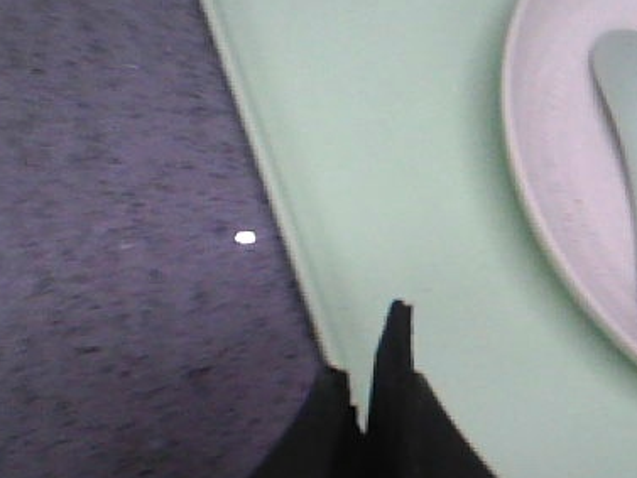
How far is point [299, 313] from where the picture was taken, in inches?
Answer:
10.4
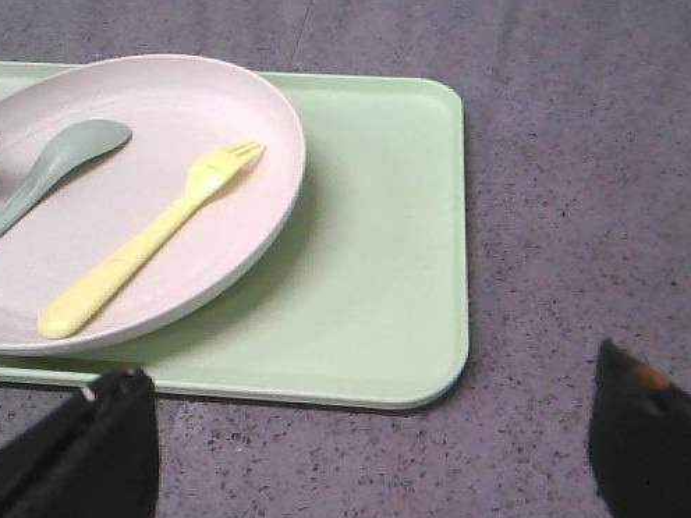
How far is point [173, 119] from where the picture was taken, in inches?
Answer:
17.7
